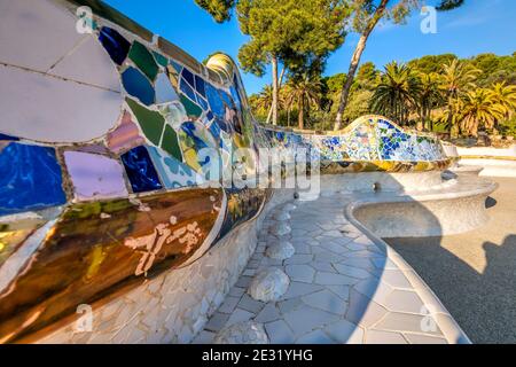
The ceramic tile fragment seen at (94,176) lies at roughly 43.5 cm from the camera.
distance from the round stone in pavement seen at (242,334) to the ceramic tile fragment seen at (94,176) is roughly 45.6 cm
